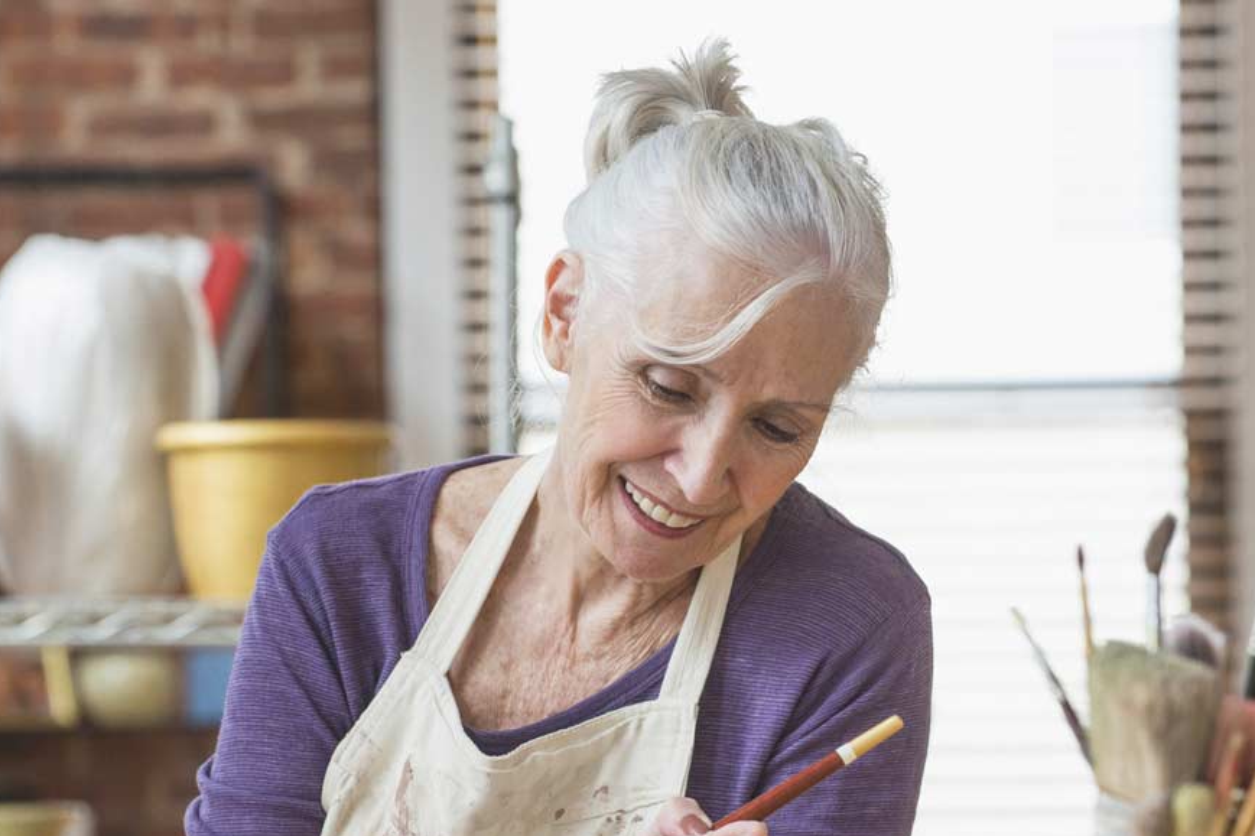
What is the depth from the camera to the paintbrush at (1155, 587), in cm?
262.0
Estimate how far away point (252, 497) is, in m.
4.356
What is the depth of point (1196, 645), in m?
2.472
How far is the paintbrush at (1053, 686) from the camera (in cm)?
245.3
